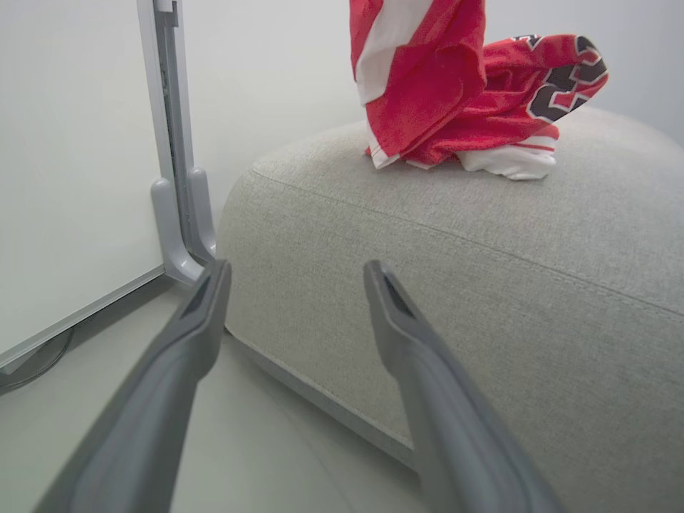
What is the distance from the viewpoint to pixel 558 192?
312 millimetres

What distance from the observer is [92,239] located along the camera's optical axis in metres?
0.490

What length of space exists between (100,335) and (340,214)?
0.519 meters

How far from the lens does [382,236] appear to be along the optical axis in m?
0.302

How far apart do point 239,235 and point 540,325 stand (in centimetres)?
29.1

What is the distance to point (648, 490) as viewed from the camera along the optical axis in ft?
0.817

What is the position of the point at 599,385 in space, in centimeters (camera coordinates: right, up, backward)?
(17.0, -8.5, -24.4)

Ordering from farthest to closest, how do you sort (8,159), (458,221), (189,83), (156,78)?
(189,83) → (156,78) → (8,159) → (458,221)

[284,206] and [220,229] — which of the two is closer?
[284,206]

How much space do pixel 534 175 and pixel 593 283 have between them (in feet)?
0.380

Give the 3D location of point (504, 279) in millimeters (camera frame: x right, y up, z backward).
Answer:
(117, -16, -264)

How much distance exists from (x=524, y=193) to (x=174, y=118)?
0.529m

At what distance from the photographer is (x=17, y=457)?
0.393 meters

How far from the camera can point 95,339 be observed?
56.2 cm

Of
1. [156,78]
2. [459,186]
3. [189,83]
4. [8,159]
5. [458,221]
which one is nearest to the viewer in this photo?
[458,221]

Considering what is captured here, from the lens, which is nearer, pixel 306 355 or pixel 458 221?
pixel 458 221

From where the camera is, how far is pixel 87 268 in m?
0.499

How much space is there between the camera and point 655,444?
0.236m

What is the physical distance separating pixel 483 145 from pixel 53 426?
622 millimetres

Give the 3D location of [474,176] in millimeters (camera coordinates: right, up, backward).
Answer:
(121, 74, -330)

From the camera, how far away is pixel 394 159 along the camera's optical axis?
0.344 meters

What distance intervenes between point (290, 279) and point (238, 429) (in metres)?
0.260

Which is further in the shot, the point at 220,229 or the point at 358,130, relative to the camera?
the point at 358,130
